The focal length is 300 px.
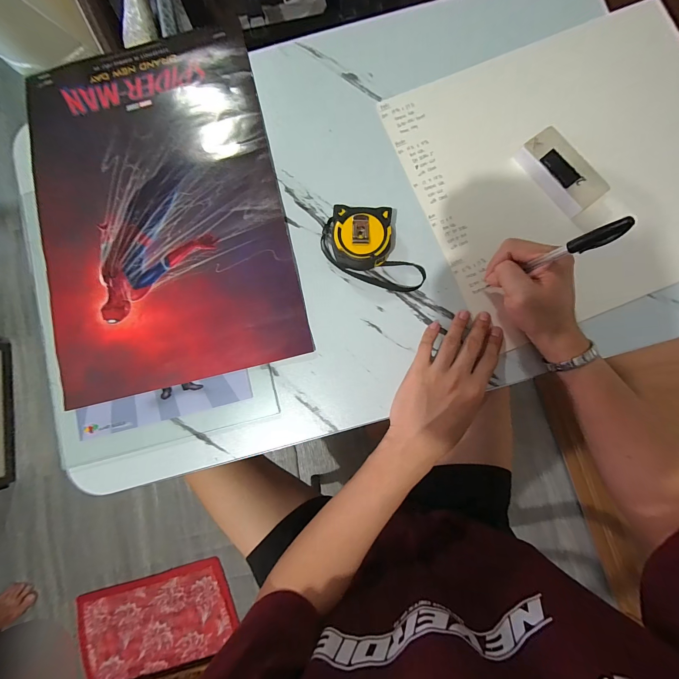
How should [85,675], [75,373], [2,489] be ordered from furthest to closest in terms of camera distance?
[2,489], [85,675], [75,373]

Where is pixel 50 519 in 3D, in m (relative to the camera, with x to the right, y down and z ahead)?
(-0.959, 0.599, 1.012)

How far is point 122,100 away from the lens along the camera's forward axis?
15.90 inches

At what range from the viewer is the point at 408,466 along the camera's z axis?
315mm

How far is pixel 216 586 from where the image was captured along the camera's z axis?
0.958 m

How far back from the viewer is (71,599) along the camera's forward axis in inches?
39.06

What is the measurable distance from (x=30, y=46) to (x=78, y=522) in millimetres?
1669

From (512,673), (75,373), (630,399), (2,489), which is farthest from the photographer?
(2,489)

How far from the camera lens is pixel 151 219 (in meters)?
0.378

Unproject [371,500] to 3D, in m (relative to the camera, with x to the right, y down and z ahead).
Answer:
(0.034, 0.166, 0.315)

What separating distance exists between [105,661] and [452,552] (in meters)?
1.266

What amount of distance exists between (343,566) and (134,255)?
43.0 cm

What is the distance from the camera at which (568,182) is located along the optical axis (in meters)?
0.349

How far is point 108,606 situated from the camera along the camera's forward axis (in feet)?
3.178

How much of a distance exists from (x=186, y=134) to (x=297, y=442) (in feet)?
1.338

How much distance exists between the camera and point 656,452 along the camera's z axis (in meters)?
0.287

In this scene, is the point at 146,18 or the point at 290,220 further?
the point at 146,18

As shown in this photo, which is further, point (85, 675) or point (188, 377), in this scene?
point (85, 675)

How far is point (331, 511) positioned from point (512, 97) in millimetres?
541

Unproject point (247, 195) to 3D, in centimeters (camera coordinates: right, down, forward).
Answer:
(-11.4, -17.9, 37.8)

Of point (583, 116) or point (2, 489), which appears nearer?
point (583, 116)

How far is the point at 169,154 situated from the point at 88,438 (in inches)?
14.23

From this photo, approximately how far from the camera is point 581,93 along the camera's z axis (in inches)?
14.89
